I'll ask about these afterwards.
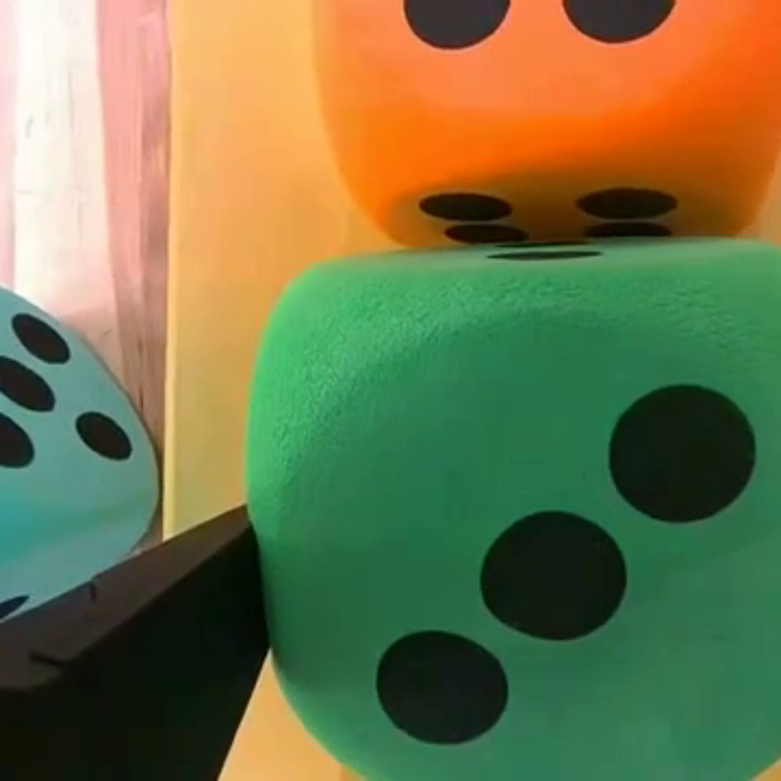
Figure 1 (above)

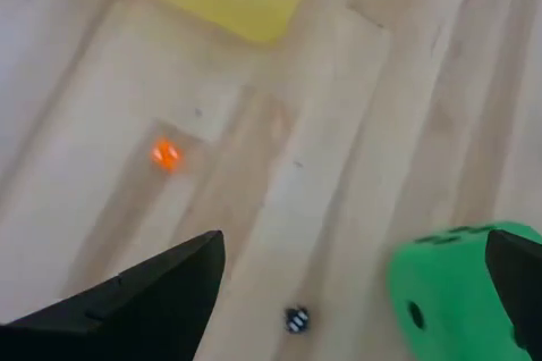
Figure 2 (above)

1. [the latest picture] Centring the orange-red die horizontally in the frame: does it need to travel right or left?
right
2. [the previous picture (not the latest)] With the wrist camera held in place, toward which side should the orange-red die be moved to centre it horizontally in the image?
left
